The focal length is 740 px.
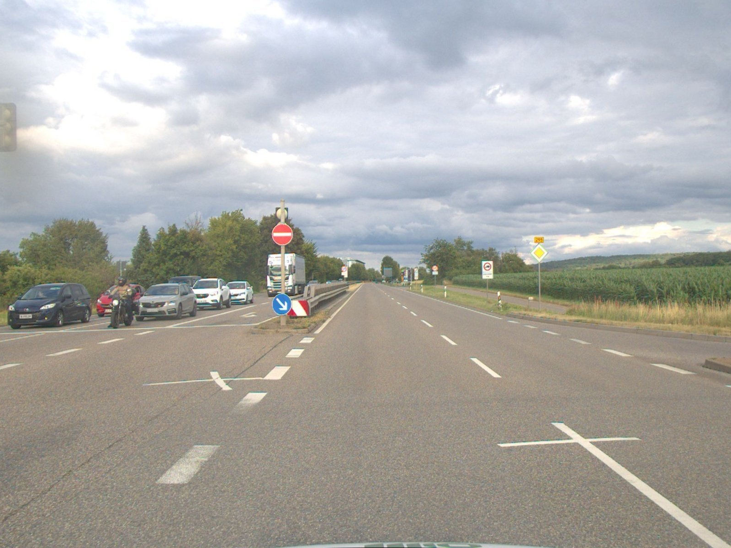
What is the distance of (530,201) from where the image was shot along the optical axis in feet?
106

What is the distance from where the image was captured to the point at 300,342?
17.7 meters

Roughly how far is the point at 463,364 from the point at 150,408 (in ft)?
21.3

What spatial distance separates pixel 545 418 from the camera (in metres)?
8.45

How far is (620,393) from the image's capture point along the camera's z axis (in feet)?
33.8

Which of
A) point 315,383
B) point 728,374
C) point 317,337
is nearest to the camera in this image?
point 315,383

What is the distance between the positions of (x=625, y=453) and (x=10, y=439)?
591 centimetres

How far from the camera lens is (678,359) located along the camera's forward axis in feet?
50.4

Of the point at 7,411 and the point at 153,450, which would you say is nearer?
the point at 153,450

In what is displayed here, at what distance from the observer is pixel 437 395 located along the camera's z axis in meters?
10.1

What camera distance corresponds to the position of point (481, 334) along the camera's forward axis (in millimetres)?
21258

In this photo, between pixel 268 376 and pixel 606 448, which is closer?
pixel 606 448

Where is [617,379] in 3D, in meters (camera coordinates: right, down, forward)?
(4.09, 1.63, 11.87)

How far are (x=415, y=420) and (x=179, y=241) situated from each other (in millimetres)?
64326

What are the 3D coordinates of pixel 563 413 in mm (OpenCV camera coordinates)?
(2338, 1574, 8655)

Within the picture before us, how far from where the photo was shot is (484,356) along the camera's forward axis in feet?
49.3

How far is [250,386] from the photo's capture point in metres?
10.8

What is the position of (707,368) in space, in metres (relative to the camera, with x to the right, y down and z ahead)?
(6.40, 1.68, 13.67)

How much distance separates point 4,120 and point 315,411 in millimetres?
17675

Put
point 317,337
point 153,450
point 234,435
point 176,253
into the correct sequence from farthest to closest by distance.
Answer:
point 176,253 > point 317,337 > point 234,435 > point 153,450

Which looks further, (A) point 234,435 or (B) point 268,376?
(B) point 268,376

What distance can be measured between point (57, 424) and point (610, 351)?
40.5 feet

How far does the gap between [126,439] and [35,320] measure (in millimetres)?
21668
